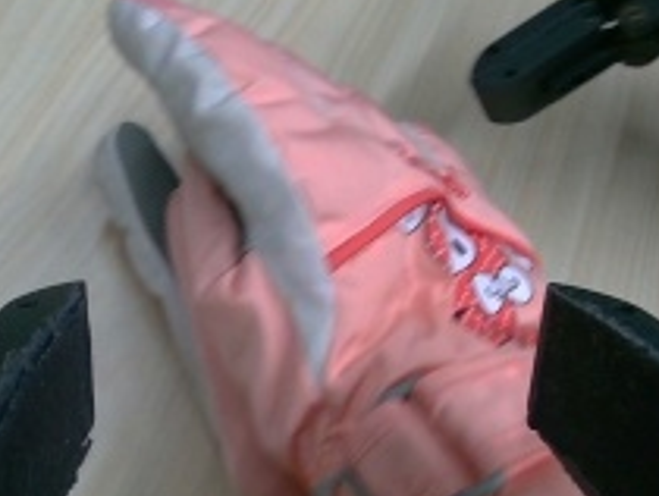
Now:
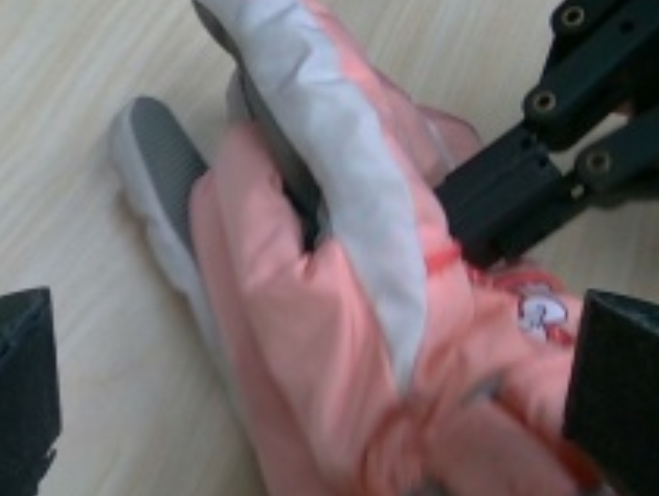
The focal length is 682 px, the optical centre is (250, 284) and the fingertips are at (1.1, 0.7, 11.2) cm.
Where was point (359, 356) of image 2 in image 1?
[281, 355]
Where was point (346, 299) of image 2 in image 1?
[265, 304]
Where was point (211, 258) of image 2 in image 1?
[181, 264]
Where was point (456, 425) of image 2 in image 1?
[369, 419]
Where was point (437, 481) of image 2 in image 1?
[352, 472]
